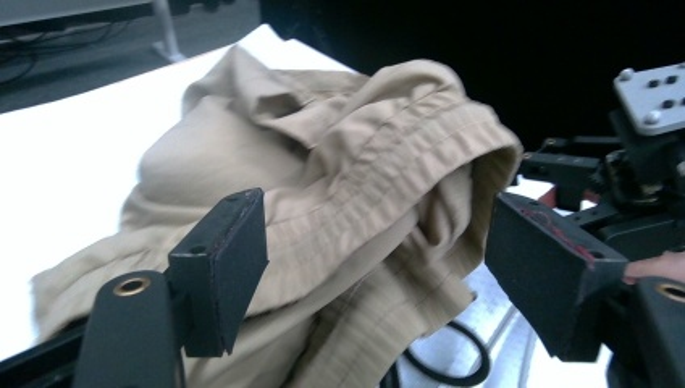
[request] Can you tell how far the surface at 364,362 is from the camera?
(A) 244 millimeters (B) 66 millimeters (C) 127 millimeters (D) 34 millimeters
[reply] A
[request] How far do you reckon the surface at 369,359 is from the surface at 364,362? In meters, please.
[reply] 0.004 meters.
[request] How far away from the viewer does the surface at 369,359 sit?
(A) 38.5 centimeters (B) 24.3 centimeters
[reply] B
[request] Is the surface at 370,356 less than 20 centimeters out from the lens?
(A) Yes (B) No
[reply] B
